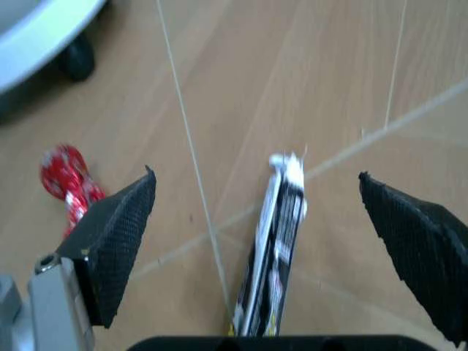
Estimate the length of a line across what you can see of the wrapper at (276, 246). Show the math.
Physical span ≈ 3.6 cm
Edges: (254, 242), (293, 250)
Span in the image = √((293 - 254)² + (250 - 242)²) = 40 px
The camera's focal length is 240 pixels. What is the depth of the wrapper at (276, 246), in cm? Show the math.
Depth = focal length · physical span / span in the image = 240 · 3.6 / 40 = 21.6 cm
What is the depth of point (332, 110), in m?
0.277
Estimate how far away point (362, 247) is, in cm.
20.7
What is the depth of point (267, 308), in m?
0.194
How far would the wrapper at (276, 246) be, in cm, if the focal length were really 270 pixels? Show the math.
Depth = focal length · physical span / span in the image = 270 · 3.6 / 40 = 24.3 cm
